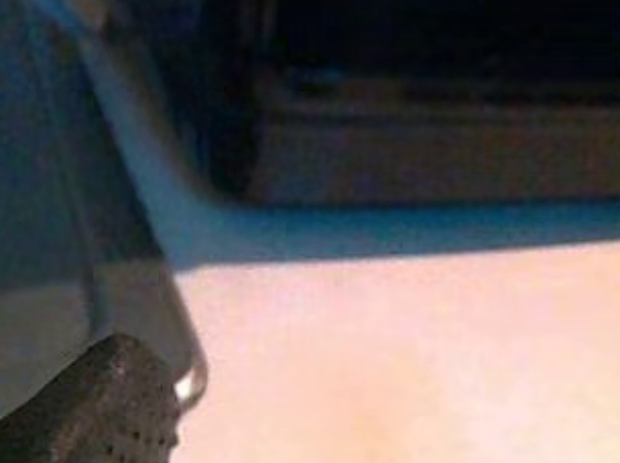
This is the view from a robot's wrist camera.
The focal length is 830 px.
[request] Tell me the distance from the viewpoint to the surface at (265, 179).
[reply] 247 mm.
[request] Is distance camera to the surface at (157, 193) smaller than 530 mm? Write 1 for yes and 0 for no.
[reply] 1
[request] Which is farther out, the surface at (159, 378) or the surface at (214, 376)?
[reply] The surface at (214, 376).
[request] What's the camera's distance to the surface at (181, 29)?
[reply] 273 mm.
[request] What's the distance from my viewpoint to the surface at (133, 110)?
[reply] 335 mm.
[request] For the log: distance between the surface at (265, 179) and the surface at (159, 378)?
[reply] 155 mm.
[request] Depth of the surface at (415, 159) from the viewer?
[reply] 255 mm.
